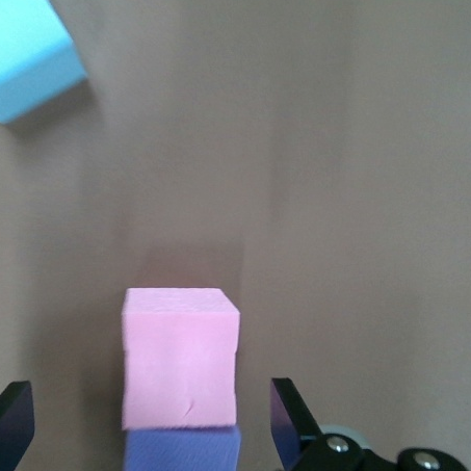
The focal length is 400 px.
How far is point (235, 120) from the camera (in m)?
0.255
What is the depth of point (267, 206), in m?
0.264
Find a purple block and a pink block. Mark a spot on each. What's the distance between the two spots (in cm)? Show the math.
Purple block: at (182, 464), depth ≈ 21.1 cm
Pink block: at (182, 352), depth ≈ 20.7 cm
Difference in the image plane ≈ 6.0 cm
Depth difference = 21.1 − 20.7 = 0.4 cm
Straight-line distance = √(difference in the image plane² + depth difference²) = √(6.0² + 0.4²) = 6.0 cm
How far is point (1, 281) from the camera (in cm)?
25.2
